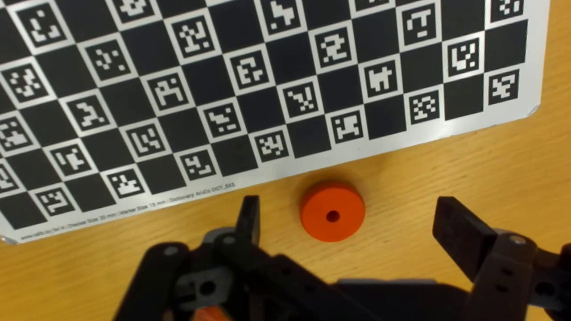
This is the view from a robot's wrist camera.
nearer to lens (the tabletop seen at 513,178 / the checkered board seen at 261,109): The checkered board.
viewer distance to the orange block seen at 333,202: 18.2 centimeters.
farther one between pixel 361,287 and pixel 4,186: Pixel 4,186.
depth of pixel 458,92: 16.4 centimeters.
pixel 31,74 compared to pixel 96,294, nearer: Pixel 31,74.
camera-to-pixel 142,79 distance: 15.1 centimeters.
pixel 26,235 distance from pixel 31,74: 9.3 centimeters.
